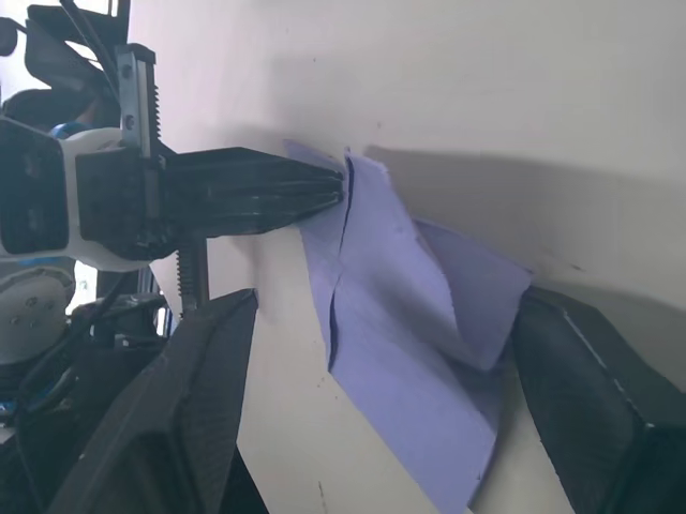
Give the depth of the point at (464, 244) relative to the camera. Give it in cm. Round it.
Approximately 10 cm
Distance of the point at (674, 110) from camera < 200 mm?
Yes
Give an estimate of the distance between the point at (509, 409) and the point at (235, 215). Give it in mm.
Approximately 116 mm
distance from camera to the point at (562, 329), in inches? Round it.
Approximately 3 in
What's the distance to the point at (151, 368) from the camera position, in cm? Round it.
Approximately 6 cm
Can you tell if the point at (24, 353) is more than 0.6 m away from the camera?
No
